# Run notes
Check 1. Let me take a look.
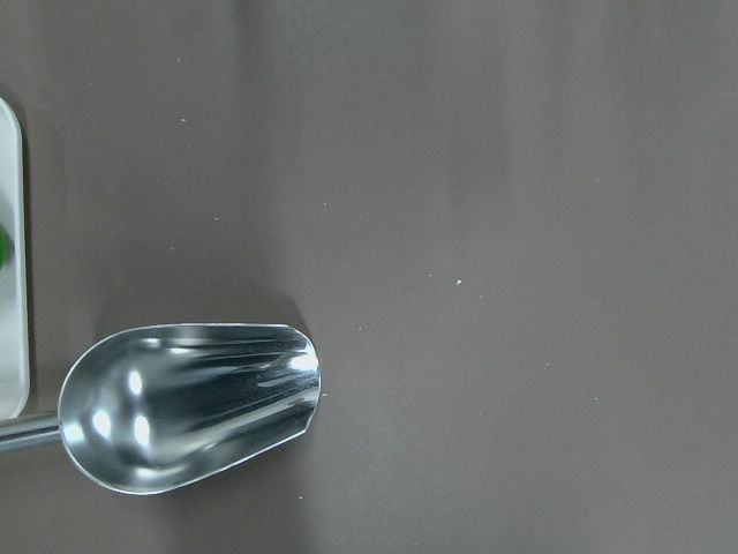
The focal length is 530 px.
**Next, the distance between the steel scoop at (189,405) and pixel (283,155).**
16.3 cm

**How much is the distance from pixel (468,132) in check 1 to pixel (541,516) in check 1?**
25.7 cm

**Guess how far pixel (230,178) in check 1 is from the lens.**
33.5 cm

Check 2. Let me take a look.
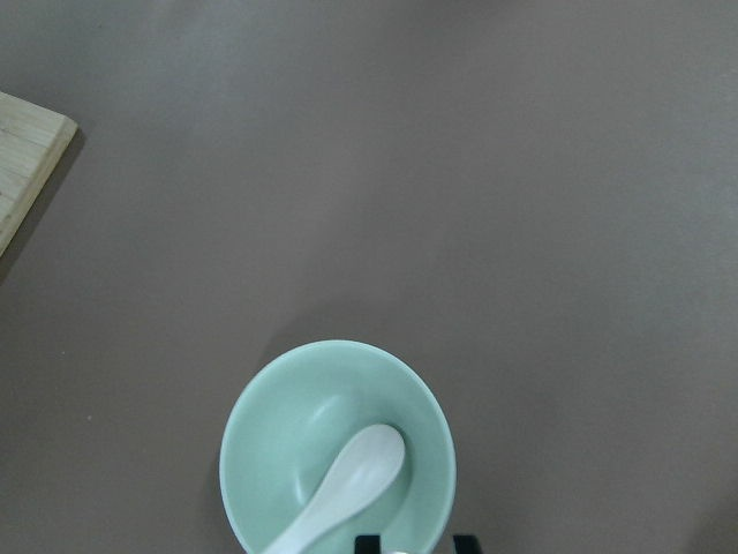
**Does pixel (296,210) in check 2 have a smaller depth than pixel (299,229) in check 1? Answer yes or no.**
no

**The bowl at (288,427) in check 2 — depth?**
34.4 cm

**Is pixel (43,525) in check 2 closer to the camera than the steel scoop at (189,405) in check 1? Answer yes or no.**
no

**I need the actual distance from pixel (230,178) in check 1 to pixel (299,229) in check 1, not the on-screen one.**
5.3 cm

